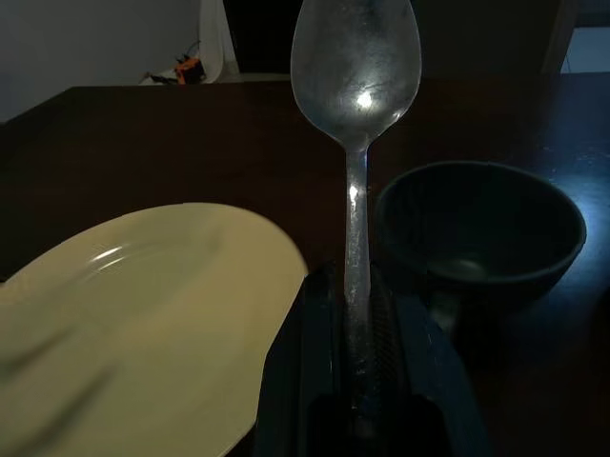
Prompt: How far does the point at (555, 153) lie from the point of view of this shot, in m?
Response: 0.33 metres

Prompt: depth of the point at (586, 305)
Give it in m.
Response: 0.20 metres

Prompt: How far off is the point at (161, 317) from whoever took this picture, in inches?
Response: 9 inches

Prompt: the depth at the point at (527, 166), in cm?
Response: 32 centimetres

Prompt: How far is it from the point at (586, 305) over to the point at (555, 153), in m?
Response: 0.17 metres

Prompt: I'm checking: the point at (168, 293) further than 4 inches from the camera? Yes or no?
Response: yes

